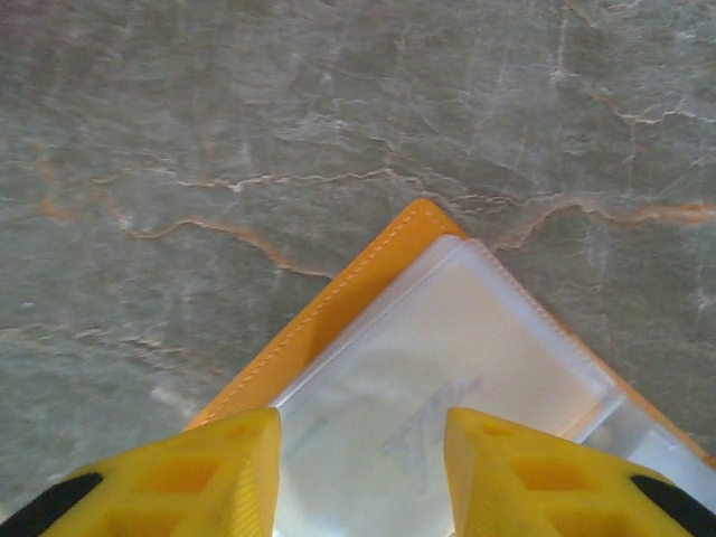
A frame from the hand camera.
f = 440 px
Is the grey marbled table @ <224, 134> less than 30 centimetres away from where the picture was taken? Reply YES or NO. YES.
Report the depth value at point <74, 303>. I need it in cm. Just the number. 14.3
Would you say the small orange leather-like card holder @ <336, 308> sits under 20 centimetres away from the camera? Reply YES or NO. YES.
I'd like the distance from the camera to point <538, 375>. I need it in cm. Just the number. 11.6
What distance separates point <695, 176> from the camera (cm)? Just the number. 12.7
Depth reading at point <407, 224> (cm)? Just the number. 13.2
